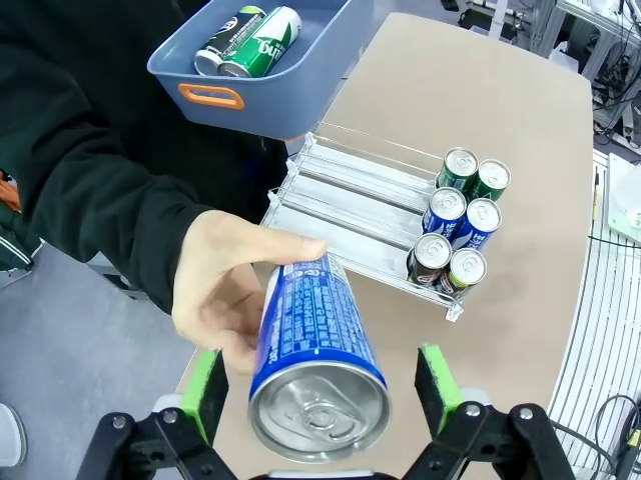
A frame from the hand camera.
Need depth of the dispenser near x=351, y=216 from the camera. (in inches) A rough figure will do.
Looks like 25 inches.
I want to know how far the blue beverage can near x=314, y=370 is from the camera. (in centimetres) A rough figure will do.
Estimated at 10 centimetres.
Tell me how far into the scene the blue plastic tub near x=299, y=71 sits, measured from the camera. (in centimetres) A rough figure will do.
Around 30 centimetres.
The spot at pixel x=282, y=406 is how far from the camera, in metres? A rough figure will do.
I'd say 0.11 metres.
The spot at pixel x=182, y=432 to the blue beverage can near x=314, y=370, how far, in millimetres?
I get 44 millimetres.
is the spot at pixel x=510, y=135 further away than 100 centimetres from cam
Nope.
